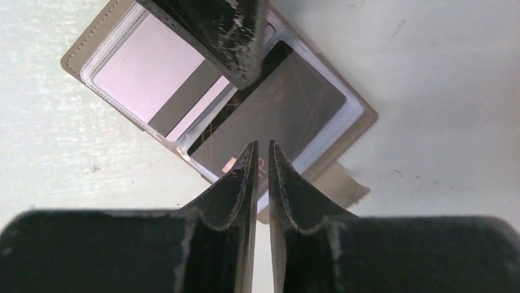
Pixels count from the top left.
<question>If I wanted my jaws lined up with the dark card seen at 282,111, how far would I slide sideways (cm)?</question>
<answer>right 1.1</answer>
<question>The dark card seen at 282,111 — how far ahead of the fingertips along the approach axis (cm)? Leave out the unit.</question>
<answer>3.8</answer>
